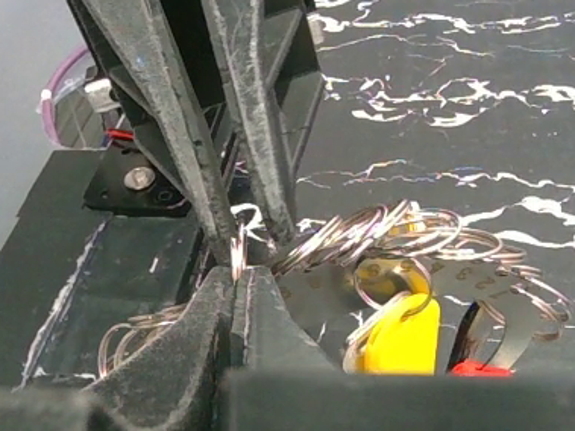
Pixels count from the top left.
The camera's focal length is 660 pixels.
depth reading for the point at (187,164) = 149 mm.
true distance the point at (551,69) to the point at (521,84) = 28 mm.
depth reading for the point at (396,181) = 398 mm.
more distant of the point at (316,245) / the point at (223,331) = The point at (316,245).
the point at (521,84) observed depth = 448 mm.
